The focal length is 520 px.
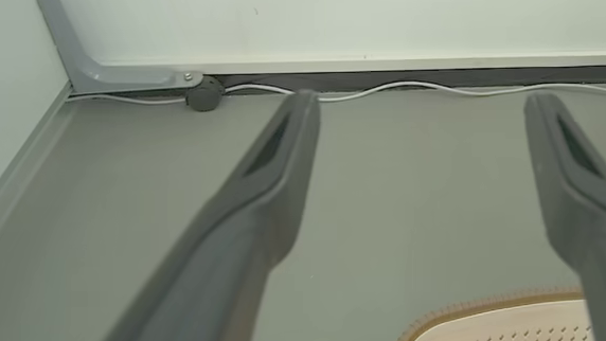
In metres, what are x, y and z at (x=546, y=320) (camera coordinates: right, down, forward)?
(0.226, 0.142, 0.473)

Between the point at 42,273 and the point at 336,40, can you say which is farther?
the point at 336,40

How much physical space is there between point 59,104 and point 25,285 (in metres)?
0.281

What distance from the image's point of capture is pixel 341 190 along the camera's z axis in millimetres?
762

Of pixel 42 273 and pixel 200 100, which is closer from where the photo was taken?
pixel 42 273

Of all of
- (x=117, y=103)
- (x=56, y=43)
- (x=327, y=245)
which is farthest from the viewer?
(x=117, y=103)

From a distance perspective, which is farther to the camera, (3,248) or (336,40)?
(336,40)

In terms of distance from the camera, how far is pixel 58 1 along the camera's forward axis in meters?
0.794

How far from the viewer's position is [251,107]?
35.83 inches

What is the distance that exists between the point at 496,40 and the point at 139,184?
2.009ft

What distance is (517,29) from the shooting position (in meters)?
0.814

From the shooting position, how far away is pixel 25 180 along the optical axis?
0.810 meters

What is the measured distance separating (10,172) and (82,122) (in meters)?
0.186

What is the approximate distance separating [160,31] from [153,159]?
0.205 meters

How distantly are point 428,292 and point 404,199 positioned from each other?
0.148 meters

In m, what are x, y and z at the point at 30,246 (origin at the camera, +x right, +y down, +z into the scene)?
(-0.343, 0.092, 0.748)

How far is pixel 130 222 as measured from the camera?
757 mm

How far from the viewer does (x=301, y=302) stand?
0.648m

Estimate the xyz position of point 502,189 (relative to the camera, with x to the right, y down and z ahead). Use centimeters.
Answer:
(29.2, 3.2, 73.3)

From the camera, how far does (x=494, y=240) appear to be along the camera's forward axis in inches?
26.55

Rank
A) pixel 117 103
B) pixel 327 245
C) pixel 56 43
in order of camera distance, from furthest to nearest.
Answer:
pixel 117 103 > pixel 56 43 > pixel 327 245

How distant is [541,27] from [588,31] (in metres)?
0.089

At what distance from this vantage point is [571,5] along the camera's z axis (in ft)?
2.540
